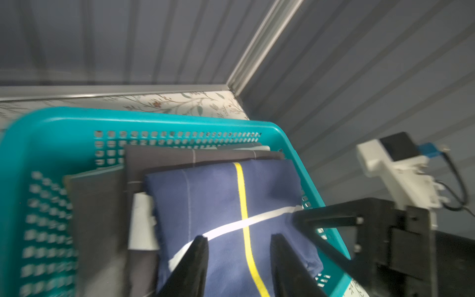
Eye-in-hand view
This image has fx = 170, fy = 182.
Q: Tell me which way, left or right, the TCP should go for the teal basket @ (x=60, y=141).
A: Left.
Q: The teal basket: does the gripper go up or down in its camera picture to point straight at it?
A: Up.
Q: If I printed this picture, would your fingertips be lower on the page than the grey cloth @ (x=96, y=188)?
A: Yes.
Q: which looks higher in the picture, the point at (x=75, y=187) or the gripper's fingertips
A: The point at (x=75, y=187).
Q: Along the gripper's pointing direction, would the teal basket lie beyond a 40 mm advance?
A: Yes.
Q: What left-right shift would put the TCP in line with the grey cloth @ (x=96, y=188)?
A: 123 mm left.
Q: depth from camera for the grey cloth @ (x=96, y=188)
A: 146 mm.
